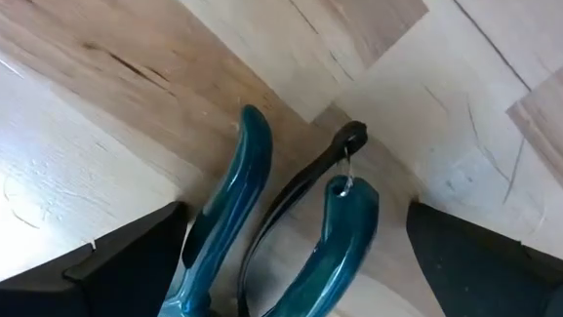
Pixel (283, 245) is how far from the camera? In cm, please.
10.8cm
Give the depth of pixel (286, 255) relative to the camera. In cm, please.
11.0cm
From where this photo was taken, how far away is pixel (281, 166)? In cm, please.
9.7cm
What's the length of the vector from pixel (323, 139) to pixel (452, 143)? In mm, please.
40mm
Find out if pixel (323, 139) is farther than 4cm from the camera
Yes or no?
yes
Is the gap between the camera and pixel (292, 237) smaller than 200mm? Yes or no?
yes
